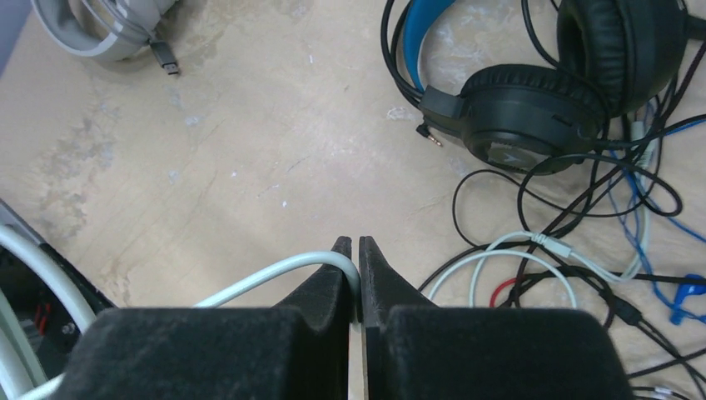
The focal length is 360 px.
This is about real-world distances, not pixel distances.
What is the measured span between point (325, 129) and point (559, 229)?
0.241 m

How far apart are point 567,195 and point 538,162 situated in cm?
7.4

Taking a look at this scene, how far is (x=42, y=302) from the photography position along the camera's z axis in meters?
0.455

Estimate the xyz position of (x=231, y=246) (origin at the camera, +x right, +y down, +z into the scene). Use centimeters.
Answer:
(-14.3, 4.5, 40.4)

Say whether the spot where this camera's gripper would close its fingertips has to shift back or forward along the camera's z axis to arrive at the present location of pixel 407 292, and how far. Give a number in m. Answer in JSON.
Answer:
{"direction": "back", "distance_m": 0.063}

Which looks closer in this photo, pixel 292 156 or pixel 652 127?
pixel 652 127

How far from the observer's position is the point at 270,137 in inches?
15.54

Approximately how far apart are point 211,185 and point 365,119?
194mm

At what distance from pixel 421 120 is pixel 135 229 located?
0.366 metres

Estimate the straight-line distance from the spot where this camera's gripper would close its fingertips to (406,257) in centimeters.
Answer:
21.0

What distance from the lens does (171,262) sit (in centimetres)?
42.5

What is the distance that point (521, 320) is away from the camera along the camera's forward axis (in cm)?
3.4

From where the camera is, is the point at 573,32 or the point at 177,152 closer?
the point at 573,32

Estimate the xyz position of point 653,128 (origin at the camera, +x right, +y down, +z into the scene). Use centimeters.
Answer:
(22.6, -6.0, 27.5)

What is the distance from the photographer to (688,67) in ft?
0.954

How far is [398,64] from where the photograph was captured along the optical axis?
1.165 ft

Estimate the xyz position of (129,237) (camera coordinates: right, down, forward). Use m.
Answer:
(-0.286, 0.038, 0.444)

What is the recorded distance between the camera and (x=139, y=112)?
0.445m

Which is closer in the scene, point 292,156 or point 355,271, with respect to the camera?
point 355,271

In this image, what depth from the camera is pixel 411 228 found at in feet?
1.151

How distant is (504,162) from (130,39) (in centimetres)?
42.0

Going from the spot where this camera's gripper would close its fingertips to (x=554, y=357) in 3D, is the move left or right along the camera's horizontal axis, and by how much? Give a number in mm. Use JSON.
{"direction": "right", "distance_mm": 19}

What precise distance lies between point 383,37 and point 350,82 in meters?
0.065

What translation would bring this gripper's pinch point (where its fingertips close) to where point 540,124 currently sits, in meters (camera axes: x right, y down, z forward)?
(0.120, -0.069, 0.086)

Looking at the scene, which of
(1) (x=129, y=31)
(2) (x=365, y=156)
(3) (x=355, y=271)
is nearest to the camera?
(3) (x=355, y=271)

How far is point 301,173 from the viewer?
1.258 feet

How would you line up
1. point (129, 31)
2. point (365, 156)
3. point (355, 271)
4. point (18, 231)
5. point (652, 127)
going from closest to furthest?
point (355, 271), point (652, 127), point (365, 156), point (129, 31), point (18, 231)
